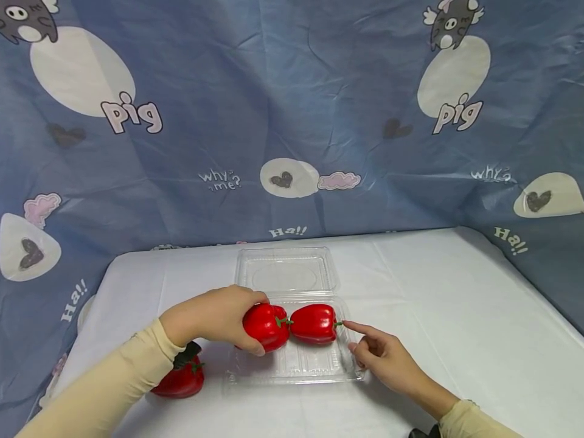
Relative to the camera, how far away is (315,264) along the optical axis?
28.61 inches

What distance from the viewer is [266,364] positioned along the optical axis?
0.538 meters

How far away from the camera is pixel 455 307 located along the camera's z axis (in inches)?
25.39

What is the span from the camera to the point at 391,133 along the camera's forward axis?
0.575 m

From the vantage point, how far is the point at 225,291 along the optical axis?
419mm

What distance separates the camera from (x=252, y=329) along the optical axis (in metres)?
0.431

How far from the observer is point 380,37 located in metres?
0.442

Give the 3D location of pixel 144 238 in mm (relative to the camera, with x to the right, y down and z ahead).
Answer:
(-363, 53, 693)

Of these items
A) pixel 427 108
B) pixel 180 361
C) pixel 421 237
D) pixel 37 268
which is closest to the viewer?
pixel 180 361

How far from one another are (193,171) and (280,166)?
6.98 inches

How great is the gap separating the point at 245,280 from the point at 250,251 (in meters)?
0.089

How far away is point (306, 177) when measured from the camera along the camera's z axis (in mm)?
591

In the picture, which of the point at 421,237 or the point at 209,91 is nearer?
the point at 209,91

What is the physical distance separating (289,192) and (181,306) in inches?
14.12

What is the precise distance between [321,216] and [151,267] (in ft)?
1.448

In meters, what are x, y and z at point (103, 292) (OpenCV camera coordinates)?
(-0.432, 0.188, 0.639)

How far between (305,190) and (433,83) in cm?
30.7

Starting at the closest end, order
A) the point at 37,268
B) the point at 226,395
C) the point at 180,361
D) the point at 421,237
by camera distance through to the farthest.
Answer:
the point at 180,361, the point at 37,268, the point at 226,395, the point at 421,237

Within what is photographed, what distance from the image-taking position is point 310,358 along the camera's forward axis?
550 mm

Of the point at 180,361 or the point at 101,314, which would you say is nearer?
the point at 180,361

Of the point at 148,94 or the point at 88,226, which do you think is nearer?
the point at 148,94

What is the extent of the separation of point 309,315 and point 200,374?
22.3 cm

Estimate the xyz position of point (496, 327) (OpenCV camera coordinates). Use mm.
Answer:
(400, 237, 598)
